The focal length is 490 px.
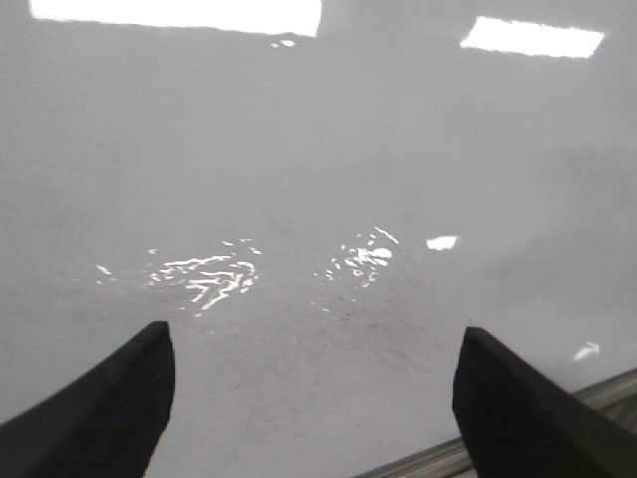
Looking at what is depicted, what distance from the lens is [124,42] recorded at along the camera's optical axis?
0.742 ft

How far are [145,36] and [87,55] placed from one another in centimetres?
2.8

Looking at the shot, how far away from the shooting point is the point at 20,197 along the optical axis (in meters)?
0.203

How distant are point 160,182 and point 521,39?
0.281 metres

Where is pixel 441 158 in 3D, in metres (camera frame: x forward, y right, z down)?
(0.315, 0.078, -0.039)

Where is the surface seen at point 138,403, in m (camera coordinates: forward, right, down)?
(0.091, -0.033, 0.034)

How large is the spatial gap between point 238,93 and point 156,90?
0.040 m

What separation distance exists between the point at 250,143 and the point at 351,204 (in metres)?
0.068

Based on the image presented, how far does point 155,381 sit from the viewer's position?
0.098 metres

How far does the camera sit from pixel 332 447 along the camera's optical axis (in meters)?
0.264

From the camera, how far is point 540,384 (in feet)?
0.292

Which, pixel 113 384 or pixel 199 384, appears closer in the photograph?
pixel 113 384

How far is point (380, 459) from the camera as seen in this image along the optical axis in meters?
0.278

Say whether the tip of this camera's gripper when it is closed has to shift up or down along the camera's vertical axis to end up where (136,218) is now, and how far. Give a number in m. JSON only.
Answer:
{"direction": "up", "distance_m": 0.033}

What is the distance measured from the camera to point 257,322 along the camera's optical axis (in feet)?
0.814

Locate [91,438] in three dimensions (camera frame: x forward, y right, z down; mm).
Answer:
(72, -33, 32)

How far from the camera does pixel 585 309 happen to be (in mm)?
374

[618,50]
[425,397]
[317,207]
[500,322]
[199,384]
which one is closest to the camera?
[199,384]

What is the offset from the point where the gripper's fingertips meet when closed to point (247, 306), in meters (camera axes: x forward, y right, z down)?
(0.130, -0.036, 0.011)

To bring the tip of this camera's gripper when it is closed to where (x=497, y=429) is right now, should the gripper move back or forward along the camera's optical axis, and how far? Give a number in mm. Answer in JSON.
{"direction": "back", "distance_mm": 22}

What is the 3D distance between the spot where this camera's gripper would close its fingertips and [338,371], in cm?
16.1

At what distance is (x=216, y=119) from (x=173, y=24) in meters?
0.048

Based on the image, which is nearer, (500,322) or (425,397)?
(425,397)

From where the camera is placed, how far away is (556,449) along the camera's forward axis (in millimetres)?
74

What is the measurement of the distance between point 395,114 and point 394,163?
3.1 centimetres

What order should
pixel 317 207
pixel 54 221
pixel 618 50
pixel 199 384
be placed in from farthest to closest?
pixel 618 50
pixel 317 207
pixel 199 384
pixel 54 221
